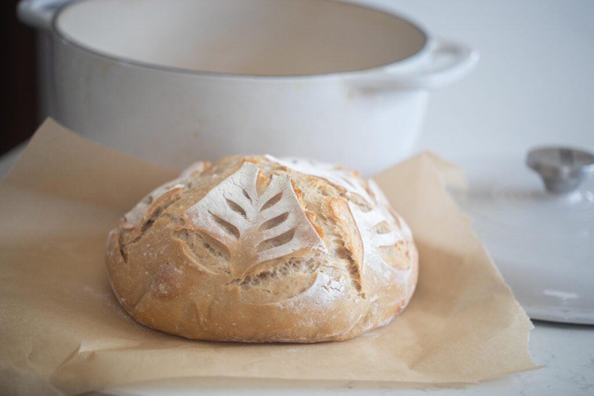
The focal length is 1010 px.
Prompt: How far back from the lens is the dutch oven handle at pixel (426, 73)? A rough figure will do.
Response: 74 centimeters

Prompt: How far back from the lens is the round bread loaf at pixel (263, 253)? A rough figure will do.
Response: 62 centimeters

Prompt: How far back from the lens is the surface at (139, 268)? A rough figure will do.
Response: 64 centimeters

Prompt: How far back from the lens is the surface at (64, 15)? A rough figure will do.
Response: 80 centimeters

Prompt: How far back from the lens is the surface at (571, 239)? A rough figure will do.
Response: 71 centimeters

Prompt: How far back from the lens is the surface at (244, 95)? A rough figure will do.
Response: 72 centimeters

